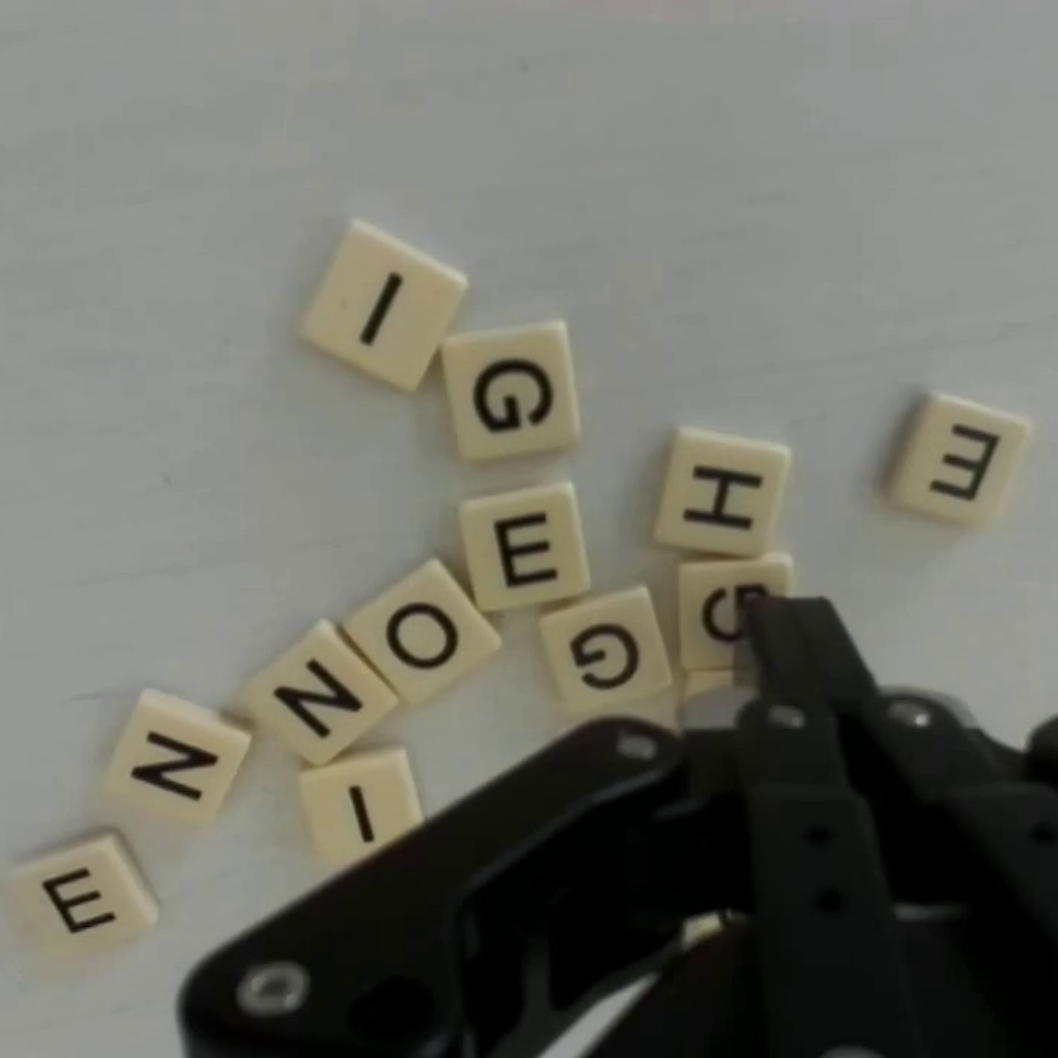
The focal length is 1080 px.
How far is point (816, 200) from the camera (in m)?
0.159
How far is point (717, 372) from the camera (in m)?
0.166
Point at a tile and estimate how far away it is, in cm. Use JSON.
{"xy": [387, 303], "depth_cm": 15.3}
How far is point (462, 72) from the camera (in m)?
0.148
